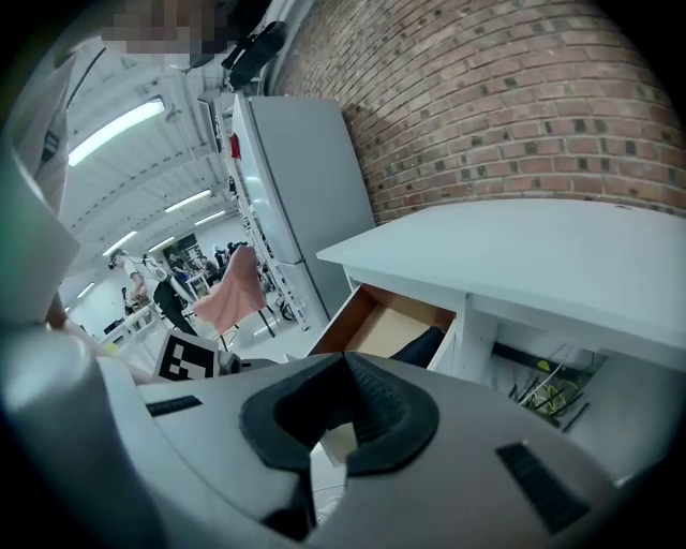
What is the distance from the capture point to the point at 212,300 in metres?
1.118

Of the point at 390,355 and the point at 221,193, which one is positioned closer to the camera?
the point at 390,355

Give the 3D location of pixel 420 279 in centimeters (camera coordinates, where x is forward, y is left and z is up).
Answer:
(16.7, -8.1, -0.7)

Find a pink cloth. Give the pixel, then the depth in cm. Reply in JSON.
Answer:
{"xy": [230, 288], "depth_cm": 118.1}

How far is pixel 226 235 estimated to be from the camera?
446.7 centimetres

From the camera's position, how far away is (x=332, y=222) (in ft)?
2.602

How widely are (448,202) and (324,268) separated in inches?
25.86

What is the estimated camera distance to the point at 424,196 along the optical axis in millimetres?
686

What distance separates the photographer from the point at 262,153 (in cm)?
54.9

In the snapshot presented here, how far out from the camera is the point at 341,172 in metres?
0.770

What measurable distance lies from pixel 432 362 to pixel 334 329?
29.2cm

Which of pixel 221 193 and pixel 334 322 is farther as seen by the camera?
pixel 221 193

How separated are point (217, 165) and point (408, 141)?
13.396 feet

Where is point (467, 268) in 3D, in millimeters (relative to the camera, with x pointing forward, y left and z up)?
(142, -123, 5)

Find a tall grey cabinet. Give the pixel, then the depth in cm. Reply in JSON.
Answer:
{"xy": [295, 183], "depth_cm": 65.4}

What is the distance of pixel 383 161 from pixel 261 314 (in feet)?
5.406

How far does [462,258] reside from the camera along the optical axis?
165 millimetres

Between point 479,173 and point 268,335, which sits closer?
point 479,173

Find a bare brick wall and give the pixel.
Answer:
(513, 95)

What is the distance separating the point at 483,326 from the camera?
24.9 centimetres
